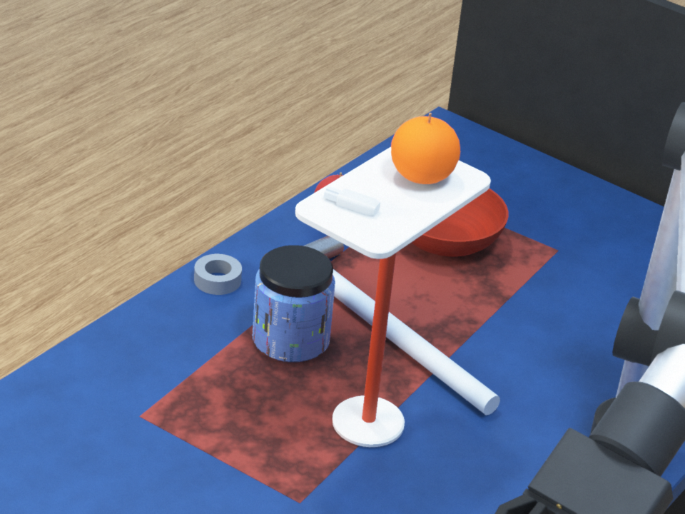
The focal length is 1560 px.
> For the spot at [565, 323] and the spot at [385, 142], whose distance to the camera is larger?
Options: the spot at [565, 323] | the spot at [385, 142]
the spot at [385, 142]
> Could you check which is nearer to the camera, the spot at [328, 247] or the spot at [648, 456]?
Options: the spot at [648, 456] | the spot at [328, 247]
the spot at [648, 456]
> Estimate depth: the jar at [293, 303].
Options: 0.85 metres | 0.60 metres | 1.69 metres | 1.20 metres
1.69 metres
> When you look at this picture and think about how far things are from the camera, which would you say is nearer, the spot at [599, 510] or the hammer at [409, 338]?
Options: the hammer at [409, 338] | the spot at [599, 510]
the spot at [599, 510]
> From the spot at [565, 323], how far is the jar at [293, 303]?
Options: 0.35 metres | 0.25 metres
0.35 metres
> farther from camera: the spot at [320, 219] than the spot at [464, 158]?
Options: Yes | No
No
